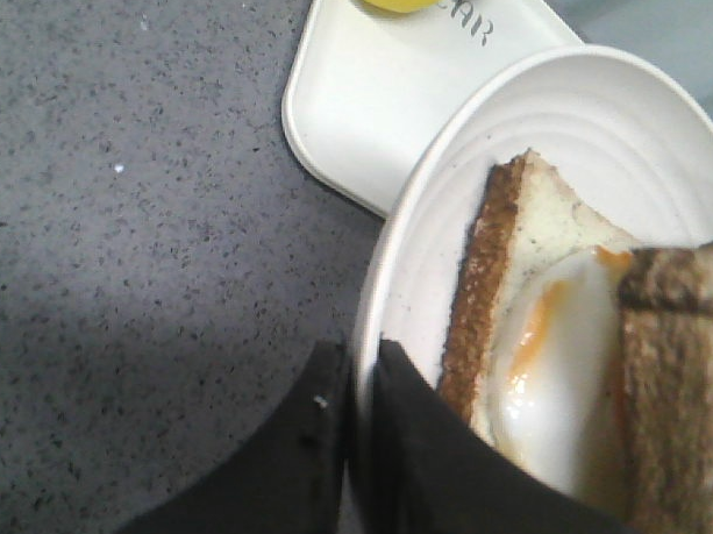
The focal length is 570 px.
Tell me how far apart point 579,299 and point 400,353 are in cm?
7.4

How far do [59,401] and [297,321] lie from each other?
9.9cm

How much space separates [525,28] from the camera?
461 millimetres

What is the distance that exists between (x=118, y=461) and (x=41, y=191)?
0.10 m

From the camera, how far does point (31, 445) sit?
18.5 cm

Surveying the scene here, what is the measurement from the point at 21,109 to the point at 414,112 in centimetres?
21.5

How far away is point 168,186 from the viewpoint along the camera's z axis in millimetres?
236

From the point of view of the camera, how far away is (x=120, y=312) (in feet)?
0.69

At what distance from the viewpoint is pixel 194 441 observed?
217 mm

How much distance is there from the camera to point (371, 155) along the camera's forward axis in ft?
1.04

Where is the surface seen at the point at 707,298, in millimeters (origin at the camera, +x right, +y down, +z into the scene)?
(92, 8, 151)

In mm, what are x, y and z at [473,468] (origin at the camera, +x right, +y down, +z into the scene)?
(15, 25, 72)

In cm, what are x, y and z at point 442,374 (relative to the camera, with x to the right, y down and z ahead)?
(2.4, 3.0, 16.1)

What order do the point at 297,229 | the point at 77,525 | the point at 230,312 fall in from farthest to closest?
the point at 297,229 → the point at 230,312 → the point at 77,525

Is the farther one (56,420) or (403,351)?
(56,420)

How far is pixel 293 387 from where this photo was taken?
10.0cm

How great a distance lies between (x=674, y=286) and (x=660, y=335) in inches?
0.55

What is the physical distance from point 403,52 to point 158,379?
0.814 ft

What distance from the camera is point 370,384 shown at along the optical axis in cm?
11.3

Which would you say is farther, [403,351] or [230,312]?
[230,312]

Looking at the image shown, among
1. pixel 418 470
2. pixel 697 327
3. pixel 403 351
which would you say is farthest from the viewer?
pixel 697 327

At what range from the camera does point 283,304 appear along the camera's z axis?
10.07 inches

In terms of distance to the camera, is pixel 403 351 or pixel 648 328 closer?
pixel 403 351
